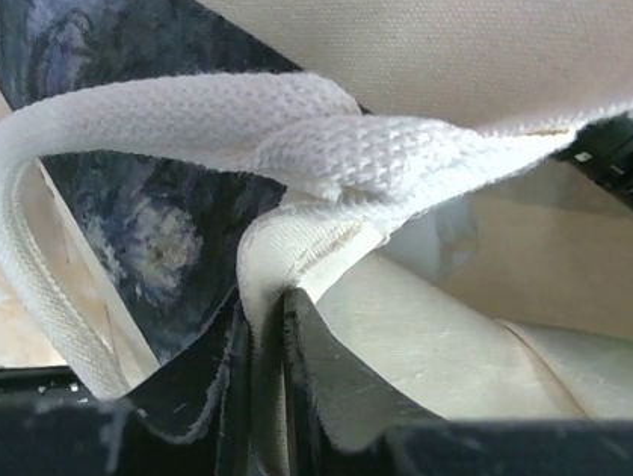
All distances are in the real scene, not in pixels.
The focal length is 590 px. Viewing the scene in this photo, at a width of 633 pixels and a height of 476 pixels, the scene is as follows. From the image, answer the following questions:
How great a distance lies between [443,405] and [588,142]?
0.330ft

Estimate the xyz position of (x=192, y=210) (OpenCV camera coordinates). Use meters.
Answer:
(-0.029, -0.006, 0.137)

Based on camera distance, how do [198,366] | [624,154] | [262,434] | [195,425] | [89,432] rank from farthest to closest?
[624,154] → [262,434] → [198,366] → [195,425] → [89,432]

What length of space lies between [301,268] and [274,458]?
39mm

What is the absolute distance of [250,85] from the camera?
10.0 cm

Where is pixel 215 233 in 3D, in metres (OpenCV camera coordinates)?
(-0.023, -0.001, 0.134)

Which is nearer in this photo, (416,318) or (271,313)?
(271,313)

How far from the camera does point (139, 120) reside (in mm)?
108

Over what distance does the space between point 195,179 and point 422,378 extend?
11.5 centimetres

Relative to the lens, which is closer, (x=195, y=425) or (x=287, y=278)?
(x=195, y=425)

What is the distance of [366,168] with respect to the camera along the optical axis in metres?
0.096

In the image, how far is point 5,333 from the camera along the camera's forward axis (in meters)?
0.249

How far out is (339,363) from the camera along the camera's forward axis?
9.9 cm

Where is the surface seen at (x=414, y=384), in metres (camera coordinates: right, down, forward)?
(0.033, 0.050, 0.205)

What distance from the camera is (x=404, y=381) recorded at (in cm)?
20.4

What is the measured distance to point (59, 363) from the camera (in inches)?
10.51

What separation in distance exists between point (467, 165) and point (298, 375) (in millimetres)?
43

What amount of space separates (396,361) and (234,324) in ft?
0.329

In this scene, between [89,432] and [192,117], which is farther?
[192,117]

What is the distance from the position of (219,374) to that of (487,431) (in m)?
0.064

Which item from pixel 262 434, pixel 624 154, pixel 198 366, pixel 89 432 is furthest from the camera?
pixel 624 154

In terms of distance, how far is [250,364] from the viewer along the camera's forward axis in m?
0.116

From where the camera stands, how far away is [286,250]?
11.7 cm
